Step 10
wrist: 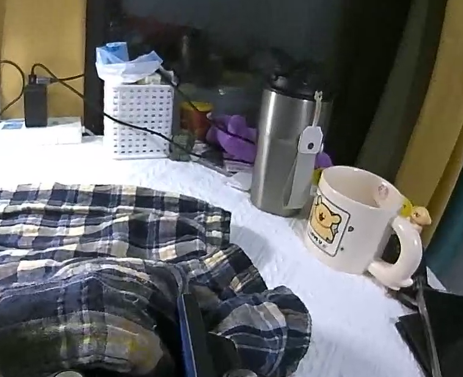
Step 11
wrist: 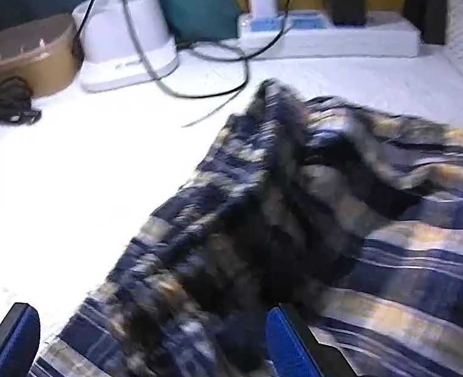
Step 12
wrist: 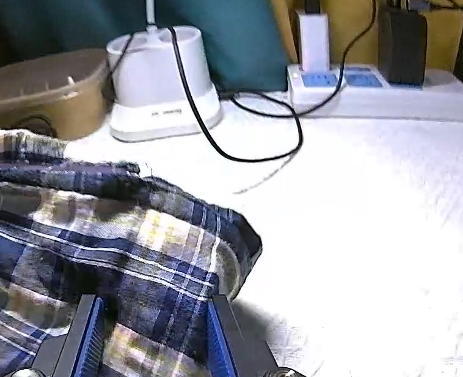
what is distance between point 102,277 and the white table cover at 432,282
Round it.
roughly 7 inches
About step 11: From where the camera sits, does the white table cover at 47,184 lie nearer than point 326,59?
yes
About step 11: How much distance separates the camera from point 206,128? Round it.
roughly 11 inches
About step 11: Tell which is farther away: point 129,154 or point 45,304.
point 129,154
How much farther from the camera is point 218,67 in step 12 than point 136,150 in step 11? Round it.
4 inches
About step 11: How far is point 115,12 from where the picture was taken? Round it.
roughly 13 inches
